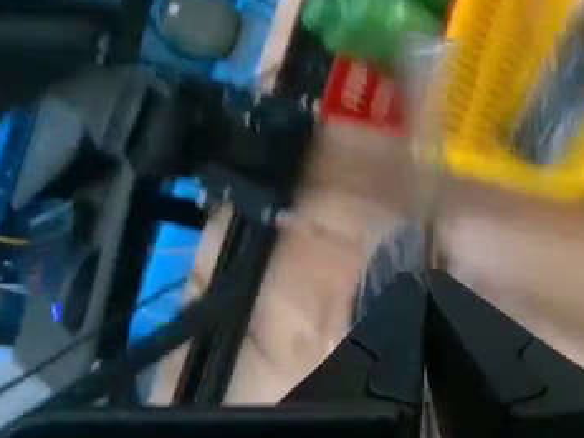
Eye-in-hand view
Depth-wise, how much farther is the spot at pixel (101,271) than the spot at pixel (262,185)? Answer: 0.323 m
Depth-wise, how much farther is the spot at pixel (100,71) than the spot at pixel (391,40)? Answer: 0.159 m
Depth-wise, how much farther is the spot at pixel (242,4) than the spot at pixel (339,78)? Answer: 3.015 m
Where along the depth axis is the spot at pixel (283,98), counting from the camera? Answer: 0.527 m
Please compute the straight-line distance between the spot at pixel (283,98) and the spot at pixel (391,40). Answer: 0.233 m
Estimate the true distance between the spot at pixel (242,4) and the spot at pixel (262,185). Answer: 3.193 m
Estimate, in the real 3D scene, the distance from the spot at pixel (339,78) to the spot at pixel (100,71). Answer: 0.204 m
